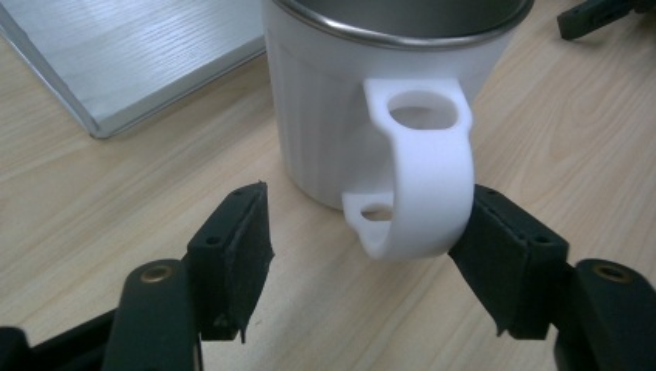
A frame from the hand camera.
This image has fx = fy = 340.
Question: Looking at this photo, what's the depth of the spot at pixel (567, 116), in cm? Roughly is fine.
Answer: ~22 cm

Question: If you stretched a string from the spot at pixel (93, 42) straight to the spot at pixel (48, 19), how long would it be, in cm? Roughly is fine.
Answer: ~4 cm

Question: Work out whether the spot at pixel (48, 19) or the spot at pixel (429, 73) is the more distant one.
Answer: the spot at pixel (48, 19)

